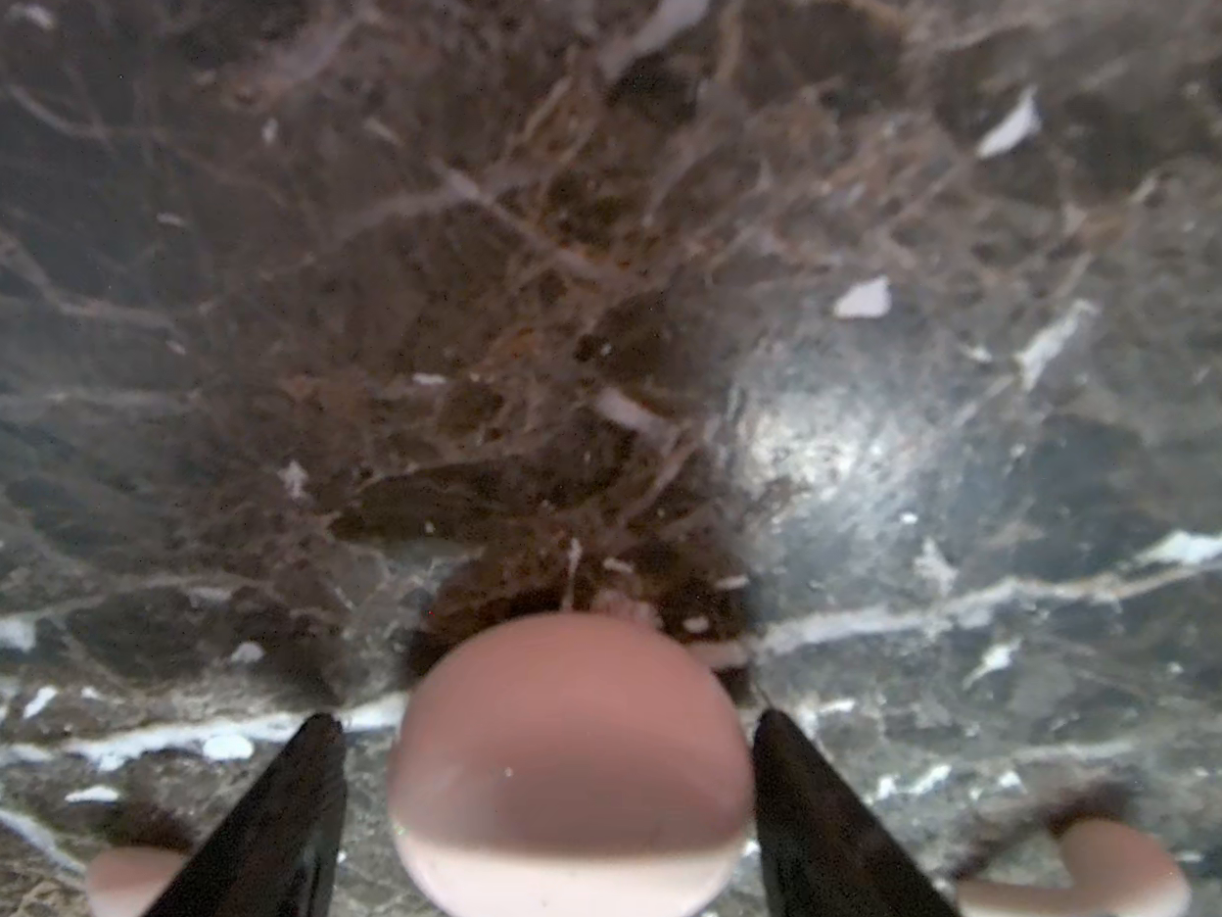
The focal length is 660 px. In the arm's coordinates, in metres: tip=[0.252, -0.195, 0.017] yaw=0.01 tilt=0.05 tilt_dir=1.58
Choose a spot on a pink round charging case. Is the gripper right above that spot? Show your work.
Pink round charging case: at (569, 781)
Where the gripper would land: (532, 752)
Offset right in the picture ≈ 0.004 m
Offset up in the picture ≈ 0.012 m, ignoring height (the point only appears below the landing spot because of the viewpoint)
Picture right, in the arm's axes = (cos(yaw), sin(yaw)) = (cos(0.01), sin(0.01)) = (1.000, 0.010)
Picture up, in the arm's axes = (-sin(yaw), cos(yaw)) = (-0.010, 1.000)
Move = offset right · picture right + offset up · picture up = 0.004 · (1.000, 0.010) + 0.012 · (-0.010, 1.000) = (0.004, 0.012) m
Goal = tip + move = (0.252, -0.195) + (0.004, 0.012) = (0.256, -0.183) m
Length of the move = √(0.004² + 0.012²) = 0.013 m
Lined up (within 0.02 m)? 0.013 < 0.02, so yes
